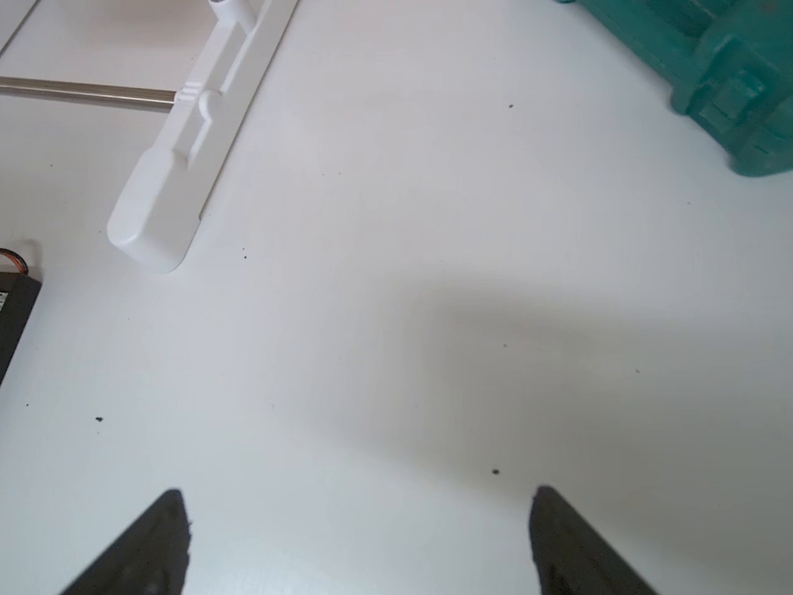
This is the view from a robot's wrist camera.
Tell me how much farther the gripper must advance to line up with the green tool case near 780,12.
Around 17.6 cm forward.
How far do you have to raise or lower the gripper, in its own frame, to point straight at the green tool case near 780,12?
Shift 10.5 cm up.
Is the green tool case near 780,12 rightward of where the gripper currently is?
Yes.
